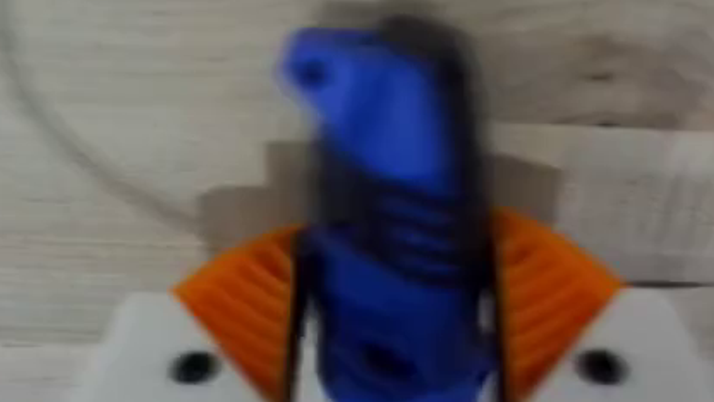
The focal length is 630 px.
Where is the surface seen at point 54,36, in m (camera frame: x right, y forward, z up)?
(-0.081, 0.171, 0.044)

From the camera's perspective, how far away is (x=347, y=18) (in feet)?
0.552

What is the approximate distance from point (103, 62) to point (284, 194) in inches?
2.47

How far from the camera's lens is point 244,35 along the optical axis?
0.560 feet

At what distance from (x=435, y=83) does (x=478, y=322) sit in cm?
7.2

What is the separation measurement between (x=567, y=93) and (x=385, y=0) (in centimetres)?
5.9

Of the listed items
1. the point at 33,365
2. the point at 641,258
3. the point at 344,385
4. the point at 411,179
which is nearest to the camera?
the point at 411,179

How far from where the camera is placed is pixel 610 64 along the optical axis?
17.4 centimetres

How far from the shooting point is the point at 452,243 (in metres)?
0.171

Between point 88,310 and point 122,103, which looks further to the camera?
point 88,310

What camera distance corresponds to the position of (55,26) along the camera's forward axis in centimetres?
17.0

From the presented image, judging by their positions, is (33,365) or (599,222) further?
(33,365)

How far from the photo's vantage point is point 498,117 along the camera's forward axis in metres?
0.183

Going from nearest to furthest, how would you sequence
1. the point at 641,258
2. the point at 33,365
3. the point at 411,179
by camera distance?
the point at 411,179
the point at 641,258
the point at 33,365

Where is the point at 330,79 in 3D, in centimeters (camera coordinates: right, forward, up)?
(-0.7, 16.3, 3.1)

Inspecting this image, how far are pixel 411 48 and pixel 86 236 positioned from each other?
0.120 meters

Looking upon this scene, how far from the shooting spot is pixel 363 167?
167 millimetres

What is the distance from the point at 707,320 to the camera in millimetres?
223

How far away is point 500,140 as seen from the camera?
186 millimetres

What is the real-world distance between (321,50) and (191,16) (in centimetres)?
3.7

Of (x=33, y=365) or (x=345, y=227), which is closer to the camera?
(x=345, y=227)

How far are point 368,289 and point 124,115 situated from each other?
0.086 metres

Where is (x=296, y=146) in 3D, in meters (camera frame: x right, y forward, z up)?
(-0.018, 0.188, 0.016)
